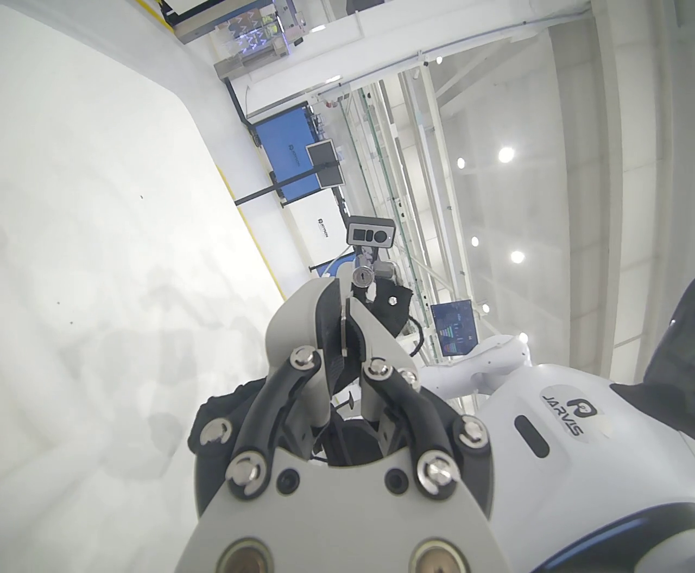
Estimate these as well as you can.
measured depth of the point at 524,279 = 172.4 inches.
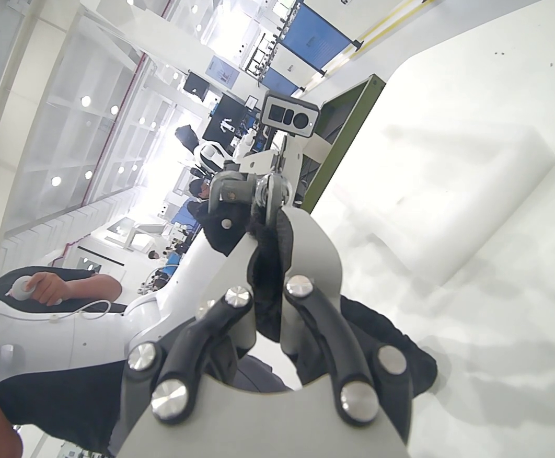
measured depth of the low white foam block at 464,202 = 9.1 inches.
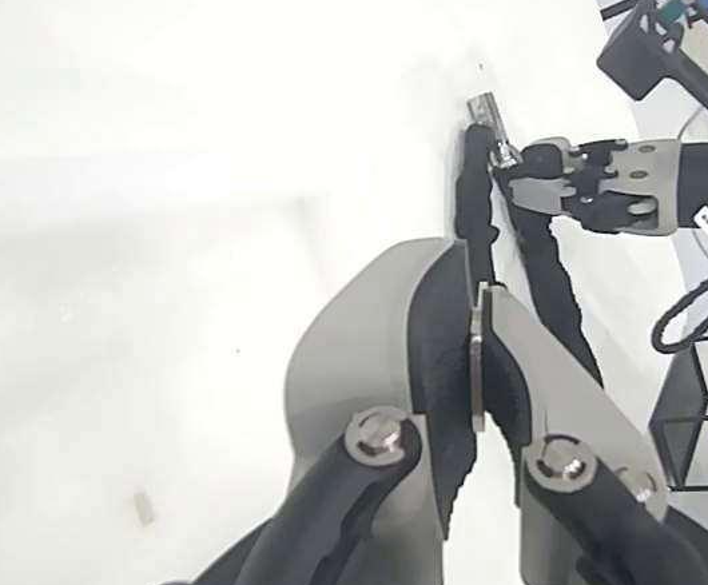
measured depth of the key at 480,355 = 4.7 inches.
